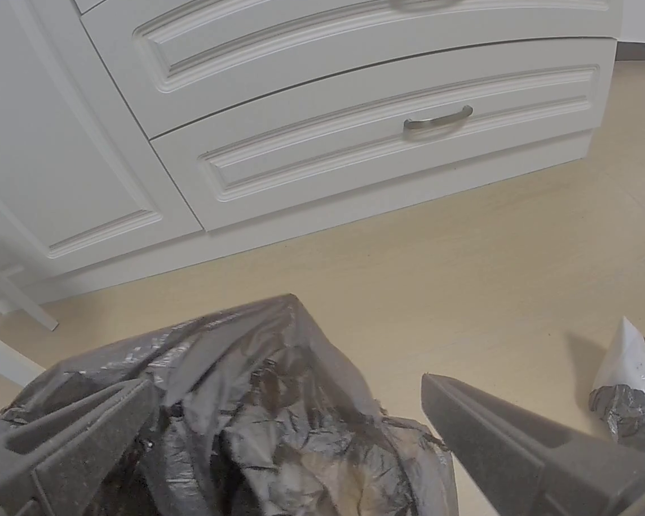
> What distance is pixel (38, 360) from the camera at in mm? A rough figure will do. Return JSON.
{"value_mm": 443}
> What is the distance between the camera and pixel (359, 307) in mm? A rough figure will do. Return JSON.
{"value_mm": 420}
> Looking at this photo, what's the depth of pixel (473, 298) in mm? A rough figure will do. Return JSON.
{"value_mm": 389}
